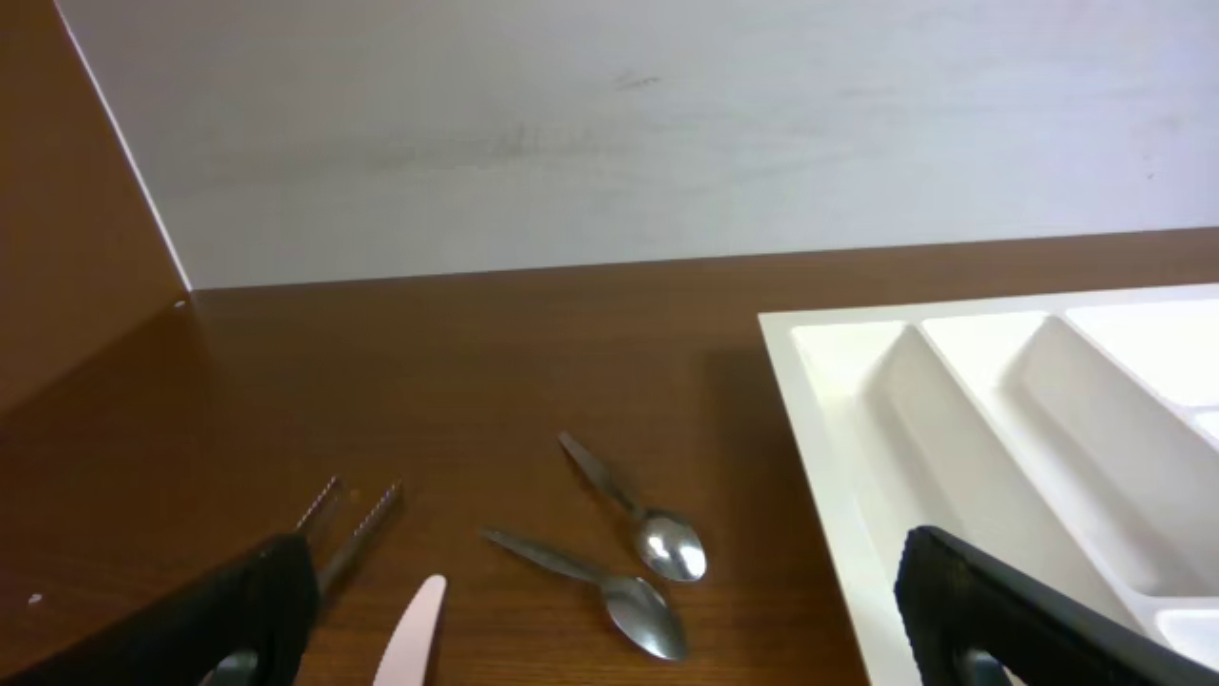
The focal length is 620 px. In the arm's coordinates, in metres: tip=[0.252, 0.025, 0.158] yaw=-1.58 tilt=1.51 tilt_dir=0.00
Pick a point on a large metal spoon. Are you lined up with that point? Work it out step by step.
Large metal spoon: pixel (640, 612)
Going straight down, the gripper lands: below the image
Offset right in the image ~ -0.002 m
Offset up in the image ~ 0.111 m
Image right, in the arm's axes = (cos(yaw), sin(yaw)) = (cos(-1.58), sin(-1.58)) = (-0.009, -1.000)
Image up, in the arm's axes = (-sin(yaw), cos(yaw)) = (1.000, -0.009)
Move = offset right * image right + offset up * image up = -0.002 * (-0.009, -1.000) + 0.111 * (1.000, -0.009) = (0.111, 0.001) m
Goal = tip + move = (0.252, 0.025) + (0.111, 0.001) = (0.363, 0.026) m
Distance to move = sqrt(0.111**2 + 0.001**2) = 0.111 m
Lined up (within 0.02 m)? 0.111 >= 0.02, so no
